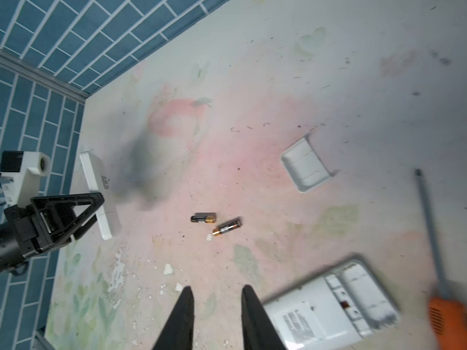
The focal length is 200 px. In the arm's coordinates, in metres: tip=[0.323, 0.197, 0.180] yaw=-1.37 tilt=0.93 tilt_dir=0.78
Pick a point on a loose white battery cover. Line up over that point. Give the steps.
Loose white battery cover: pixel (307, 165)
Going straight down, the gripper lands at: (299, 263)
Gap right in the image ≈ 0.022 m
Gap up in the image ≈ 0.105 m
Image right, in the arm's axes = (cos(yaw), sin(yaw)) = (cos(-1.37), sin(-1.37)) = (0.199, -0.980)
Image up, in the arm's axes = (-sin(yaw), cos(yaw)) = (0.980, 0.199)
Move = gap right × image right + gap up × image up = 0.022 × (0.199, -0.980) + 0.105 × (0.980, 0.199) = (0.107, -0.001) m
Target = tip + move = (0.323, 0.197) + (0.107, -0.001) = (0.430, 0.196) m
Length of the move = √(0.107² + (-0.001)²) = 0.107 m
Already lined up (within 0.02 m)? 0.107 ≥ 0.02, so no
